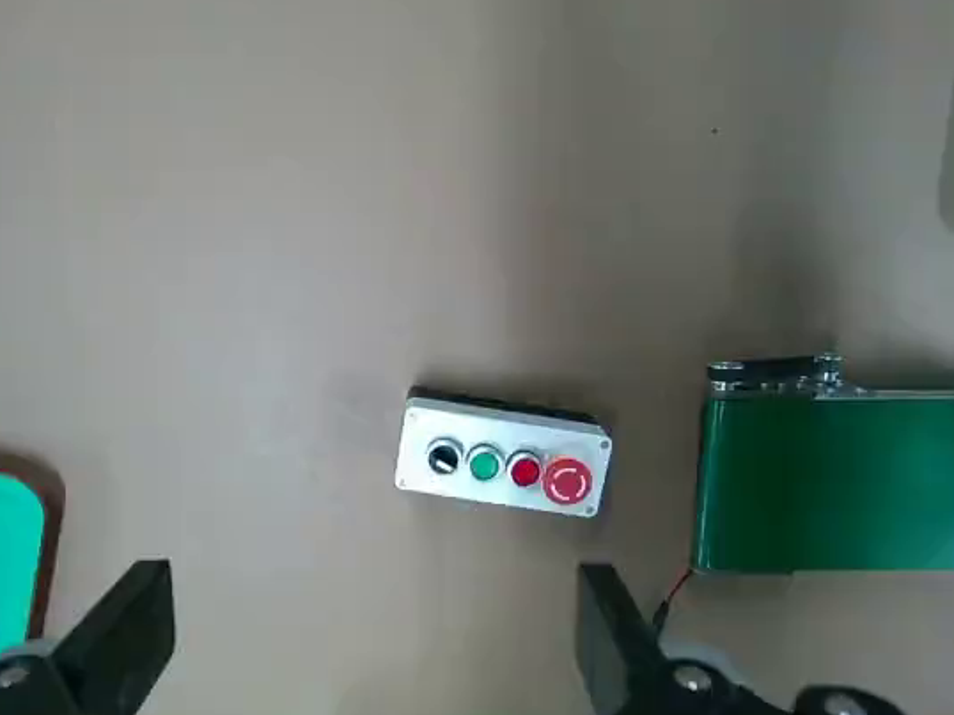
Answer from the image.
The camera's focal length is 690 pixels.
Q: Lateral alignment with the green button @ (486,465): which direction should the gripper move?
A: right
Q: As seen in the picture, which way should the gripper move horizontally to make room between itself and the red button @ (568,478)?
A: left
